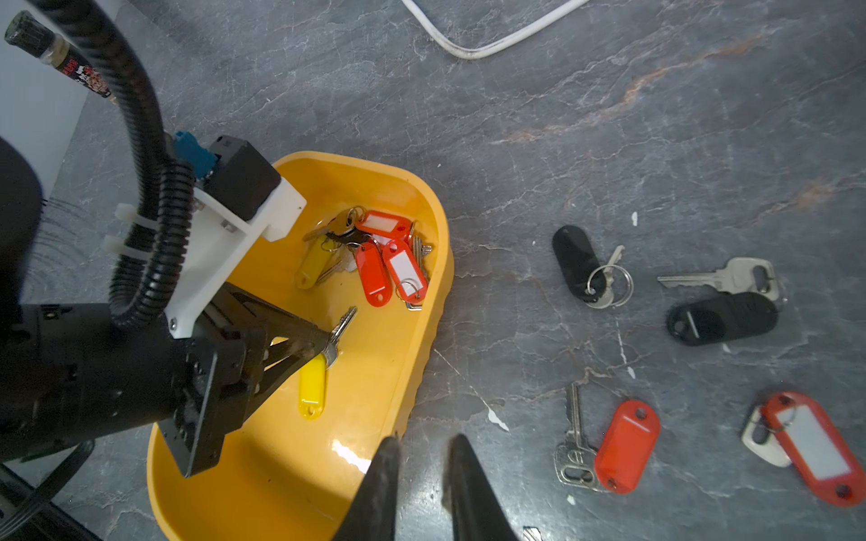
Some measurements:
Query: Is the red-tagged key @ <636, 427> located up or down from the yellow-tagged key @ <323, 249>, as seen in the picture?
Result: down
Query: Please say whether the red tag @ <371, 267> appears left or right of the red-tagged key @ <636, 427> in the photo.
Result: left
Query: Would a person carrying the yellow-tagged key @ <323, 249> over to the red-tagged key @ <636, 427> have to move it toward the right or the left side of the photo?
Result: right
